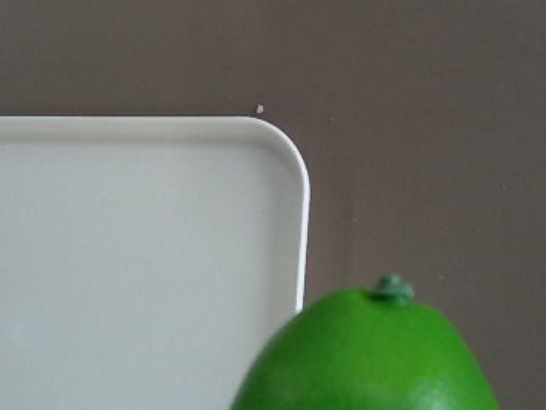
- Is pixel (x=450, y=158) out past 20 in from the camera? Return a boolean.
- false
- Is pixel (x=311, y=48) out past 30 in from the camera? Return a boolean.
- false
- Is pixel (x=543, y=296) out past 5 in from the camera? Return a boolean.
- true
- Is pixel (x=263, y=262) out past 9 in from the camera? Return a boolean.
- true
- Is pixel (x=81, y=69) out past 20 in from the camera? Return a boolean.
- false
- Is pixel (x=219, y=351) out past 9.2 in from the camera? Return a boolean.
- true
